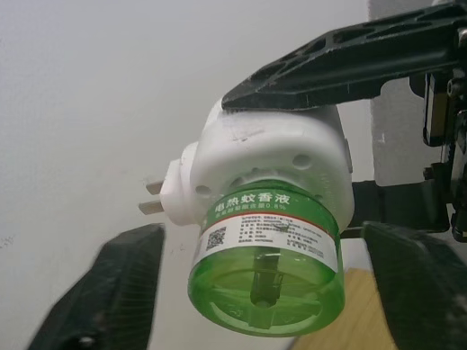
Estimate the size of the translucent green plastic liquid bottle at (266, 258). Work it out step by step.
Real size ≈ 4.6 cm
Edge pixels: (266, 181), (266, 336)
Size in pixels = 336 − 181 = 155 px
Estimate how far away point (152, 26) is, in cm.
29.2
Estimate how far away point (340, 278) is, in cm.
9.2
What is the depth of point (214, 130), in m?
0.105
